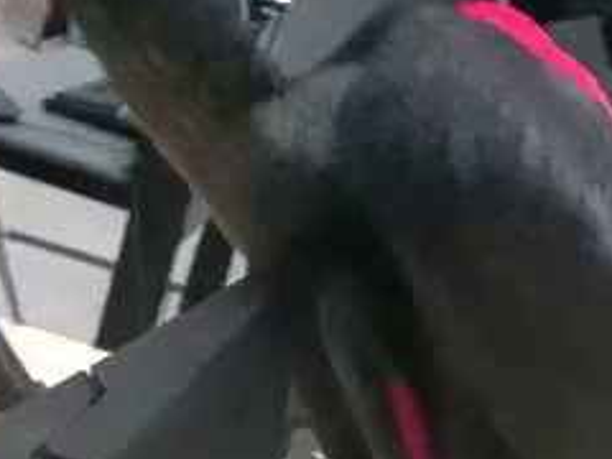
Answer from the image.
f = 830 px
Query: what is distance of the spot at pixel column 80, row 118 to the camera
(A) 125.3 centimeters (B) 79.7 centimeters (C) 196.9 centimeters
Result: (A) 125.3 centimeters
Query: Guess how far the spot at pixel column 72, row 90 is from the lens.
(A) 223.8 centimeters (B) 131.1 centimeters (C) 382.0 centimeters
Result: (B) 131.1 centimeters
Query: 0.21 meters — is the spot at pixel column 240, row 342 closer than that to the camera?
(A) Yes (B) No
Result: (A) Yes
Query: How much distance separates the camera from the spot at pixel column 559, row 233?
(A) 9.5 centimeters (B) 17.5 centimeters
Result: (A) 9.5 centimeters
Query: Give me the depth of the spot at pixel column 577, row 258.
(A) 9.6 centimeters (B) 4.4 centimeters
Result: (A) 9.6 centimeters
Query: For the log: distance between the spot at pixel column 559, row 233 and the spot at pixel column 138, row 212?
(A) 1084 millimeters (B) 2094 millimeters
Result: (A) 1084 millimeters
